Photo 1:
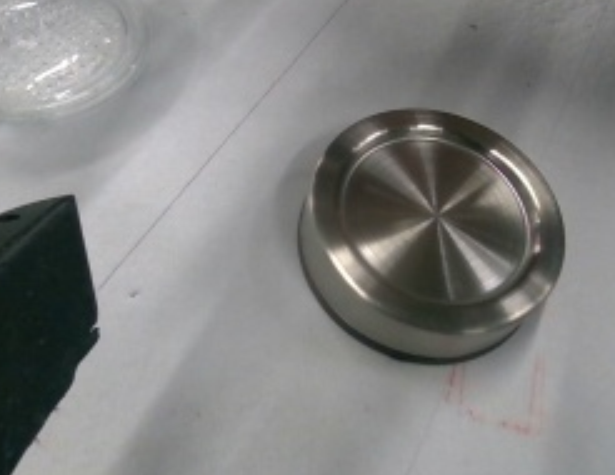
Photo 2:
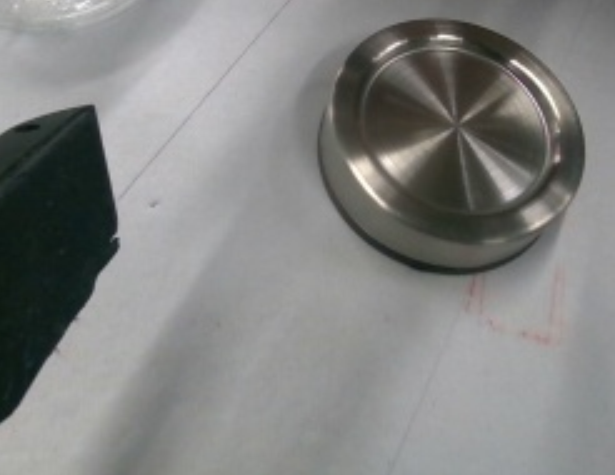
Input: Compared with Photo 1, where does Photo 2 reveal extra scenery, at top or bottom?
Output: bottom
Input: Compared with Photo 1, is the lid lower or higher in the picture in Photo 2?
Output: higher
